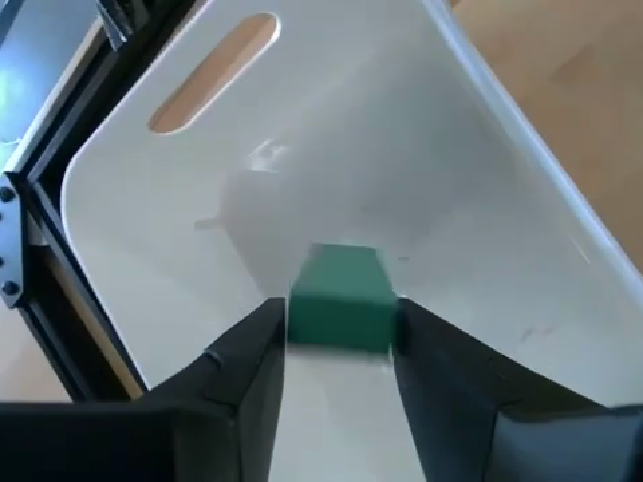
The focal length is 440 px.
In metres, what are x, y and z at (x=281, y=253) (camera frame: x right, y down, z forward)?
(-0.019, 0.006, 0.201)

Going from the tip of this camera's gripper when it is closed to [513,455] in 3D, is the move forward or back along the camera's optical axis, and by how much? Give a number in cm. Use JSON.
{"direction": "back", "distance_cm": 5.1}

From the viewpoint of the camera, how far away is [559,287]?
162 millimetres

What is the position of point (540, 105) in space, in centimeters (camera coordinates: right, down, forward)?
(7.9, -4.9, 16.0)

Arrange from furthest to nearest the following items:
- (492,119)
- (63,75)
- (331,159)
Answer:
(63,75) → (331,159) → (492,119)

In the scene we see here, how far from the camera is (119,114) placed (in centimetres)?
13.6

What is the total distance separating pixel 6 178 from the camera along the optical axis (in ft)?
0.778

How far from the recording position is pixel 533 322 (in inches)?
6.54

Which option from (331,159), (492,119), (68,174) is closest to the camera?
(68,174)

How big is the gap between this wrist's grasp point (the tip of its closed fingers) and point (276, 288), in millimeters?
97

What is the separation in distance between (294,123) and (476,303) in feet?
0.349

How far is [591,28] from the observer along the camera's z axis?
0.498 feet

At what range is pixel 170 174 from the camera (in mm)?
168

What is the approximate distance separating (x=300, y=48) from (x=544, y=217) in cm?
10.6

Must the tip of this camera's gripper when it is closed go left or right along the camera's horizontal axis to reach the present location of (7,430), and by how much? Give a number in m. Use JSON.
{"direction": "left", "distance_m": 0.031}

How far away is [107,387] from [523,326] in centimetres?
22.9

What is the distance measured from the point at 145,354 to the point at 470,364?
0.115m

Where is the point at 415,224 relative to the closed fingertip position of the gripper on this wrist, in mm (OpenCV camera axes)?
(33, -27, 69)

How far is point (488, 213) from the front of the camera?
6.59 inches

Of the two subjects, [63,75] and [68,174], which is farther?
[63,75]

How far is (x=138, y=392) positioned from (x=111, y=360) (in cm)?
2.6

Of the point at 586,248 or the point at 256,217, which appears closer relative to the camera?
the point at 586,248

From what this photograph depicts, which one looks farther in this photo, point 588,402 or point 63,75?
point 63,75

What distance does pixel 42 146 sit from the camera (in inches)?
9.25

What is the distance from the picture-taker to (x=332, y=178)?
189mm

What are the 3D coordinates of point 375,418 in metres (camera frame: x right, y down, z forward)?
(0.024, 0.080, 0.195)

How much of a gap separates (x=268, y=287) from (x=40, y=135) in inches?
6.15
